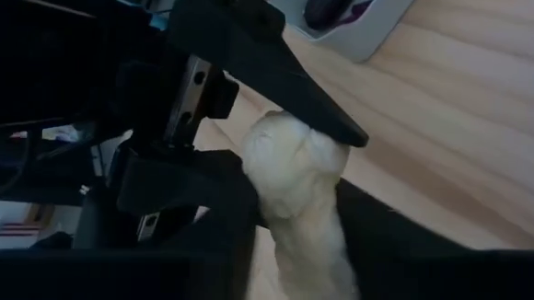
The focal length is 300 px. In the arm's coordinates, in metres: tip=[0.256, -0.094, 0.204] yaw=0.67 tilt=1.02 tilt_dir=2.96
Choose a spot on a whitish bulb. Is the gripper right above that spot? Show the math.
Whitish bulb: at (295, 160)
Spot straight below the gripper: (465, 217)
Gap right in the image ≈ 0.008 m (as if seen from straight overhead; perspective puts the point's pixel left of the landing spot)
Gap up in the image ≈ 0.007 m
Image right, in the arm's axes = (cos(yaw), sin(yaw)) = (cos(0.67), sin(0.67)) = (0.784, 0.621)
Image up, in the arm's axes = (-sin(yaw), cos(yaw)) = (-0.621, 0.784)
Move = gap right × image right + gap up × image up = 0.008 × (0.784, 0.621) + 0.007 × (-0.621, 0.784) = (0.002, 0.010) m
Goal = tip + move = (0.256, -0.094) + (0.002, 0.010) = (0.258, -0.084) m
Distance to move = √(0.002² + 0.010²) = 0.010 m
Lined up (within 0.02 m)? 0.010 < 0.02, so yes
